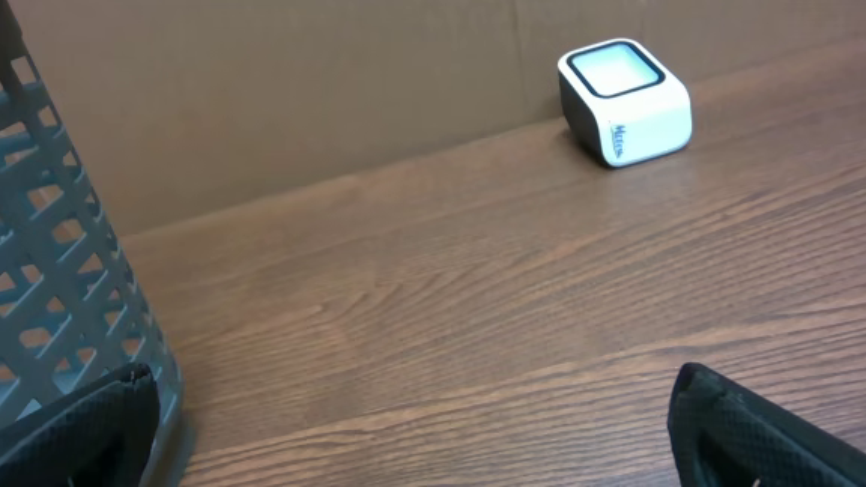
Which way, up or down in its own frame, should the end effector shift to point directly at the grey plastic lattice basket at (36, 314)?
down

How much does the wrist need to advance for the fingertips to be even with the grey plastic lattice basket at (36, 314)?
9.3 centimetres

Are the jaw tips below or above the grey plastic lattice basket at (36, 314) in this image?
below

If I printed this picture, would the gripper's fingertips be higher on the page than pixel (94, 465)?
yes

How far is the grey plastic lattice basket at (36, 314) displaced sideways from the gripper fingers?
15.3 centimetres to the left

